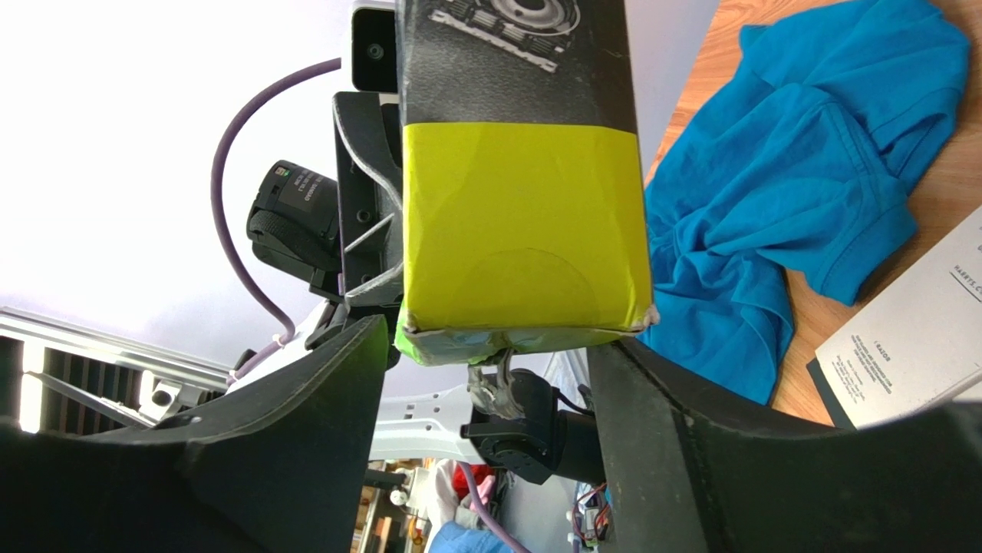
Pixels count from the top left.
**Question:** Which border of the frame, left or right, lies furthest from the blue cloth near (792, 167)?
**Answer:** left

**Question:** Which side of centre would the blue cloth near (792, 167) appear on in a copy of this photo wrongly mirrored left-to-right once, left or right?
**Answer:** left

